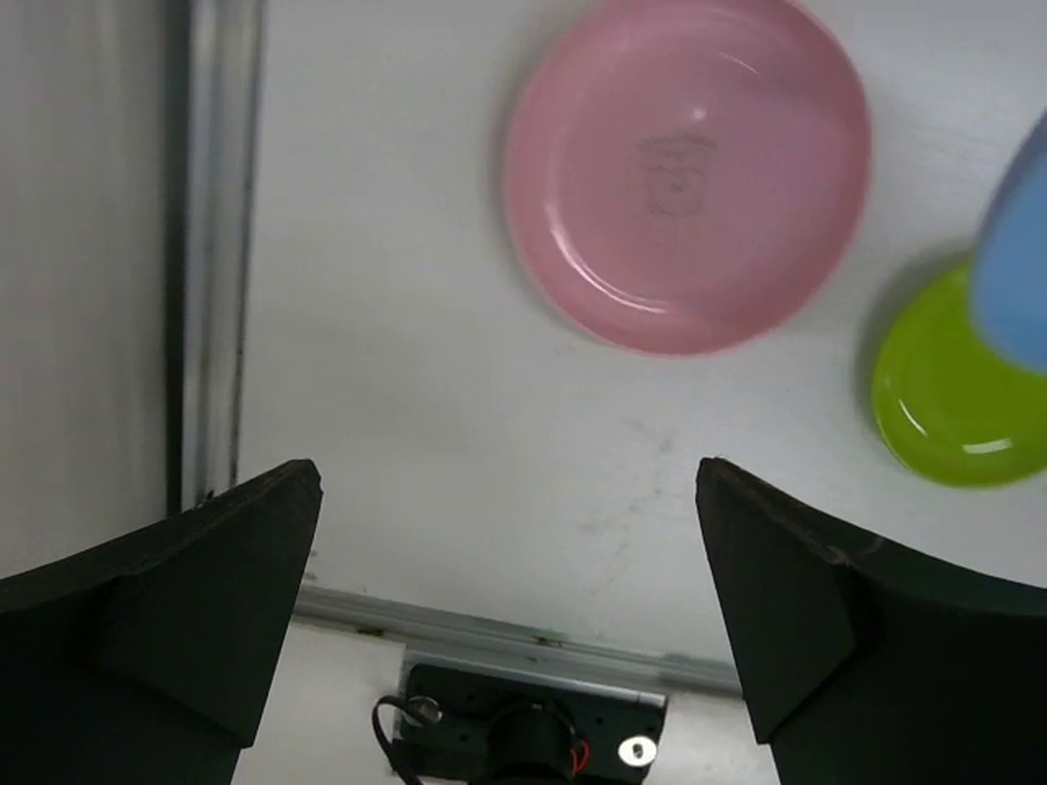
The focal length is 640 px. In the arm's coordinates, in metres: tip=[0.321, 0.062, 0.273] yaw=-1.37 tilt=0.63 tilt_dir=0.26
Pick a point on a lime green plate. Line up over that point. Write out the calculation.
Lime green plate: pixel (961, 416)
Spot straight below the gripper: (537, 318)
Gap right in the image ≈ 0.269 m
Gap up in the image ≈ -0.061 m
Image right, in the arm's axes = (cos(yaw), sin(yaw)) = (cos(-1.37), sin(-1.37)) = (0.199, -0.980)
Image up, in the arm's axes = (-sin(yaw), cos(yaw)) = (0.980, 0.199)
Move = gap right × image right + gap up × image up = 0.269 × (0.199, -0.980) + (-0.061) × (0.980, 0.199) = (-0.006, -0.276) m
Goal = tip + move = (0.321, 0.062) + (-0.006, -0.276) = (0.315, -0.214) m
Distance to move = √((-0.006)² + (-0.276)²) = 0.276 m
Lined up before moving (within 0.02 m)? 0.276 ≥ 0.02, so no
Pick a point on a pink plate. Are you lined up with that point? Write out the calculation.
Pink plate: pixel (692, 138)
Spot straight below the gripper: (537, 318)
Gap right in the image ≈ 0.088 m
Gap up in the image ≈ 0.103 m
Image right, in the arm's axes = (cos(yaw), sin(yaw)) = (cos(-1.37), sin(-1.37)) = (0.199, -0.980)
Image up, in the arm's axes = (-sin(yaw), cos(yaw)) = (0.980, 0.199)
Move = gap right × image right + gap up × image up = 0.088 × (0.199, -0.980) + 0.103 × (0.980, 0.199) = (0.118, -0.066) m
Goal = tip + move = (0.321, 0.062) + (0.118, -0.066) = (0.439, -0.004) m
Distance to move = √(0.118² + (-0.066)²) = 0.135 m
Lined up (within 0.02 m)? 0.135 ≥ 0.02, so no
